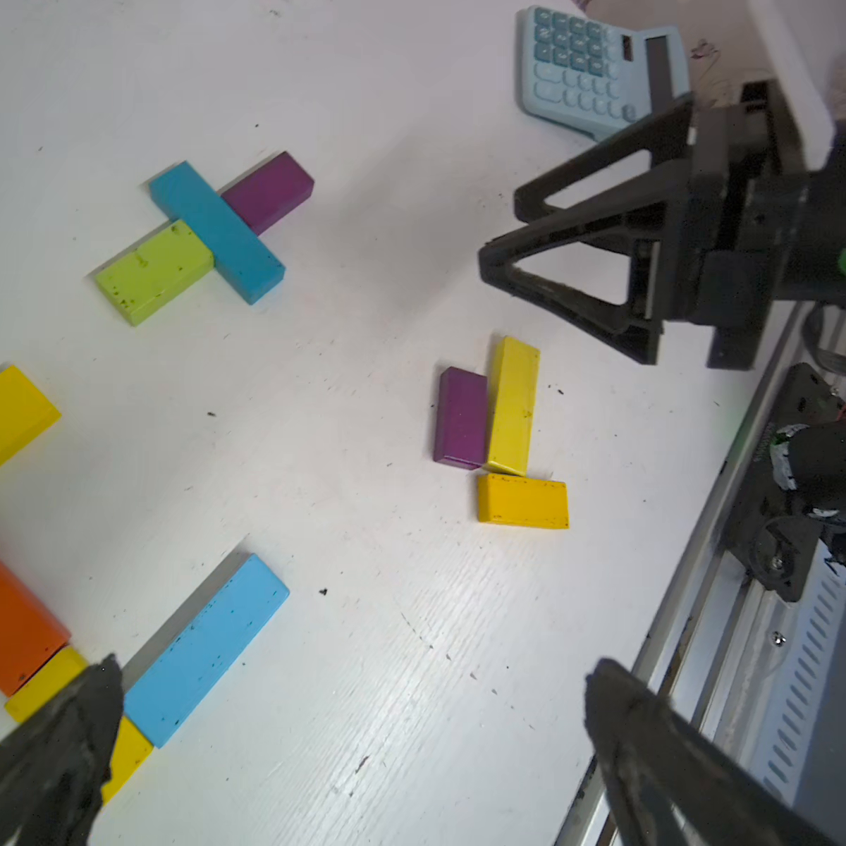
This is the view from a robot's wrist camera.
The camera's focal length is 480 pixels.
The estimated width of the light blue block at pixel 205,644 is 2.7 cm.
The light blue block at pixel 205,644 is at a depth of 23.3 cm.
